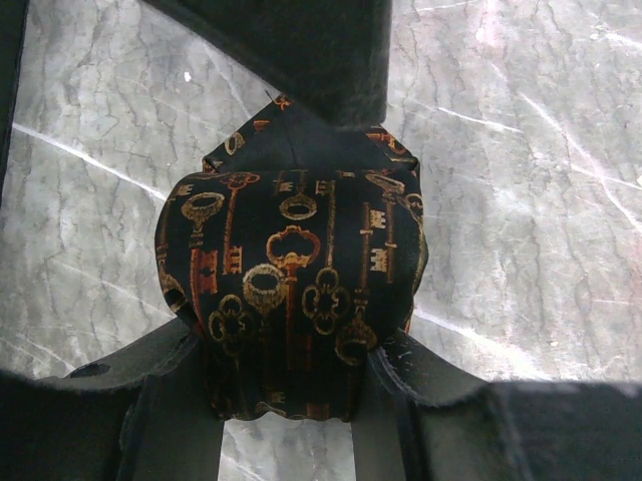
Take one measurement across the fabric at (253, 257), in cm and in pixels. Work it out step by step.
Physical span ≈ 6.0 cm
Opposite edges: (156, 230), (411, 301)
Span in the image = √((411 - 156)² + (301 - 230)²) = 265 px
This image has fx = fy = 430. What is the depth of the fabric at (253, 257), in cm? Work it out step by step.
Depth = focal length × physical span / span in the image = 430 × 6.0 / 265 = 9.7 cm
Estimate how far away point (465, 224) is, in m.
0.159
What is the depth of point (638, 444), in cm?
3.1
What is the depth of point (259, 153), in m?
0.160
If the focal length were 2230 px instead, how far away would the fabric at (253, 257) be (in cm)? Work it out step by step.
Depth = focal length × physical span / span in the image = 2230 × 6.0 / 265 = 50.5 cm
